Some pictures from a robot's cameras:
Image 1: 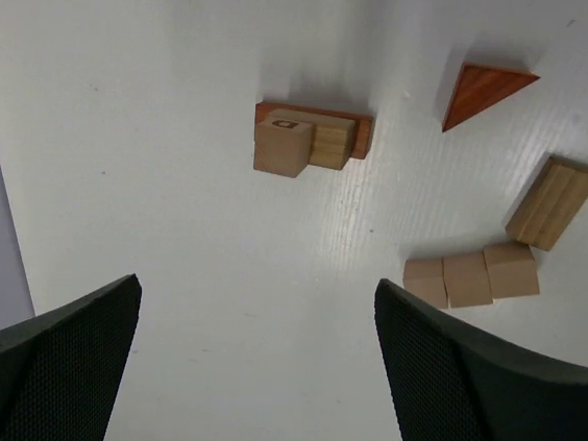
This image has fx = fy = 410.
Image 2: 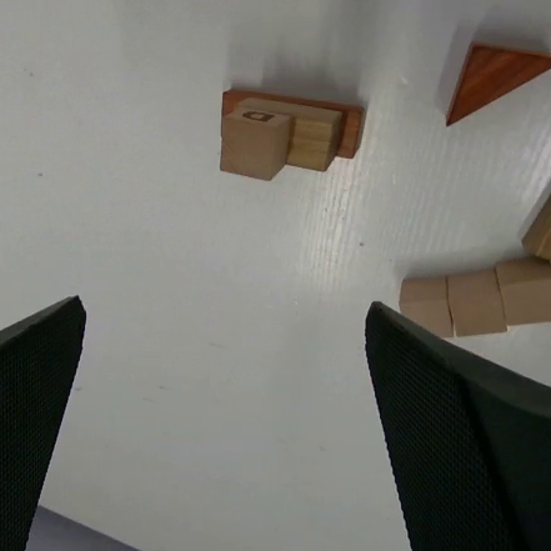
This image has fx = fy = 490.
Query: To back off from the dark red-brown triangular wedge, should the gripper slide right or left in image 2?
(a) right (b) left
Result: b
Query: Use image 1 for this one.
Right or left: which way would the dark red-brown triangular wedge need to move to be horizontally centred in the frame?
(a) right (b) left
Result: b
